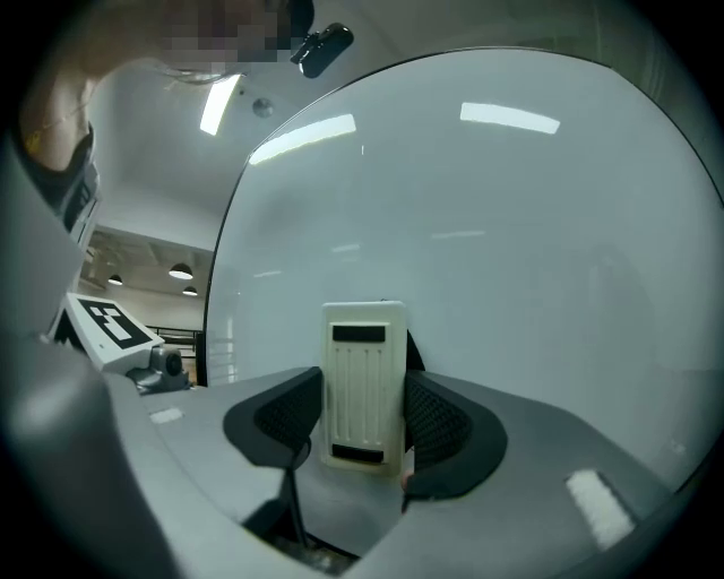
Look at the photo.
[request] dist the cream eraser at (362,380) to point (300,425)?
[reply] 4.2cm
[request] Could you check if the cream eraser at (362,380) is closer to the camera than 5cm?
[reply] no
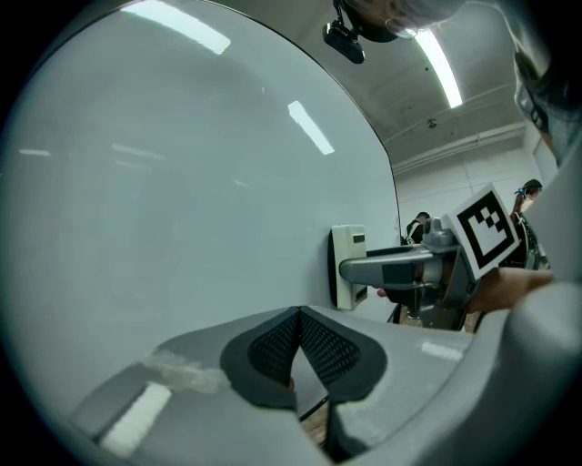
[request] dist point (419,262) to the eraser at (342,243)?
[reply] 9.0cm
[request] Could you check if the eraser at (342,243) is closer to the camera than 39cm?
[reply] yes
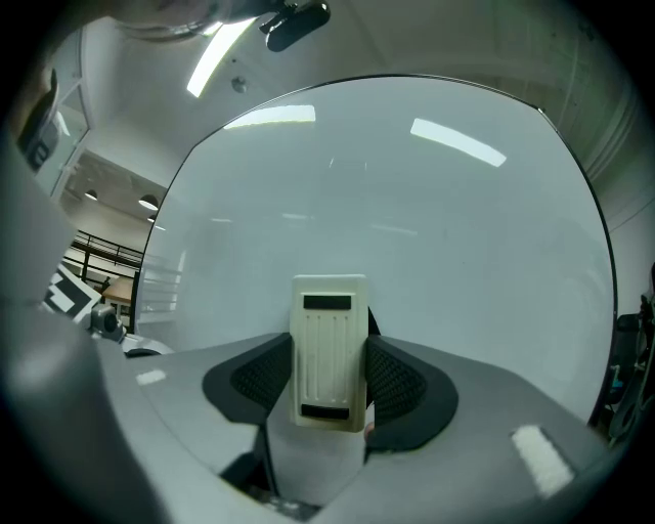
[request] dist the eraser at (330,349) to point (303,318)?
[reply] 2.9cm
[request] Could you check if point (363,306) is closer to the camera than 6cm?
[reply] no
